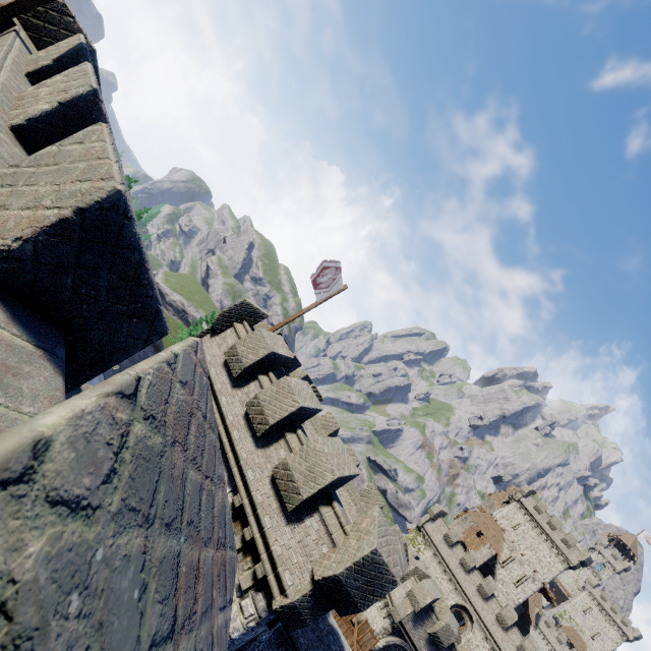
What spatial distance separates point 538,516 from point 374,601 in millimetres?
58945

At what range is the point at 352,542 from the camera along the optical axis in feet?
28.5

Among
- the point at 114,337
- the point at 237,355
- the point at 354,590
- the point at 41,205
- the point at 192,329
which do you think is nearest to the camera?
the point at 41,205

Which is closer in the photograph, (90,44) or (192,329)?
(90,44)

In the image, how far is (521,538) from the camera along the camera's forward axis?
167ft

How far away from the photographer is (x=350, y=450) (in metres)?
20.1

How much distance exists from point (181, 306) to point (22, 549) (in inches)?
3267

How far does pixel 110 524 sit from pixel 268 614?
11.2m

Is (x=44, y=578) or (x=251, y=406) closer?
(x=44, y=578)

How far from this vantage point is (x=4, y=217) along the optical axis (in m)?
2.11

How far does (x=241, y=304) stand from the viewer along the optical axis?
14.1 m

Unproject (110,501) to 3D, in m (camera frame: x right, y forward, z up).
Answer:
(-0.44, 0.66, -0.36)

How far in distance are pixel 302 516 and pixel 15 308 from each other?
9418 millimetres

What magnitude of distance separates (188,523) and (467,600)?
5345 centimetres

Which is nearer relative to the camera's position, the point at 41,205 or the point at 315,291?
the point at 41,205

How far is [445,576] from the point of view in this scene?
1630 inches

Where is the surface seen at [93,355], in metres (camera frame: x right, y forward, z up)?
(-1.90, 2.66, -0.25)

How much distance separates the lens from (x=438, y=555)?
42.4 meters

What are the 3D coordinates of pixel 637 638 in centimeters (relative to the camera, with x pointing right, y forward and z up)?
(7034, 7344, -7057)

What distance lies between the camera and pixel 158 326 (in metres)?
2.77

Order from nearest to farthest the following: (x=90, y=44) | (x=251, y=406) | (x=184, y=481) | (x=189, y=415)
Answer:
1. (x=184, y=481)
2. (x=189, y=415)
3. (x=90, y=44)
4. (x=251, y=406)

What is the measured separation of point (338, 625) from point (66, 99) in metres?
32.3

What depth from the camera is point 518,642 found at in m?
36.6
